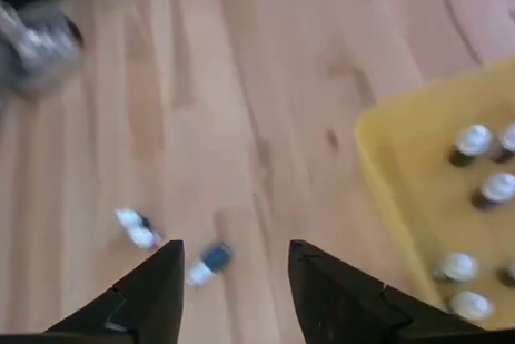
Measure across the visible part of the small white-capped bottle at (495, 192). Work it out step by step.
True size ≈ 2.0 cm
Endpoints: (489, 177), (500, 203)
Size in the image = sqrt((500 - 489)^2 + (203 - 177)^2) = 28 px
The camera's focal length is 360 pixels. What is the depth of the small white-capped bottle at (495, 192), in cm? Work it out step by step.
Depth = focal length * true size / size in the image = 360 * 2.0 / 28 = 25.7 cm
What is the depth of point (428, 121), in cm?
30.3
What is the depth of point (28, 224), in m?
0.430
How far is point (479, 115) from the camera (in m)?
0.311
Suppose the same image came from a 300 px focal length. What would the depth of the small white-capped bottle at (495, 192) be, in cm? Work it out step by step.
Depth = focal length * true size / size in the image = 300 * 2.0 / 28 = 21.4 cm
